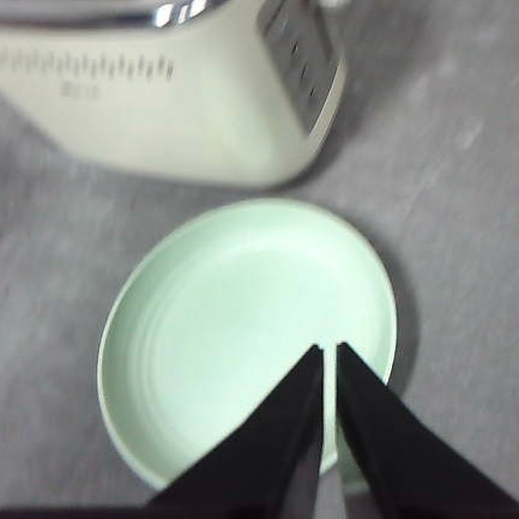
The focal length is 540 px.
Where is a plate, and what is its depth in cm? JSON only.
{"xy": [260, 279], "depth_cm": 39.2}
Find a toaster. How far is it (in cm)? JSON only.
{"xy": [199, 72], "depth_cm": 30.6}
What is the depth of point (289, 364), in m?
0.35
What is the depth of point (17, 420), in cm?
38.2
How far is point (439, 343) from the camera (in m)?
0.34
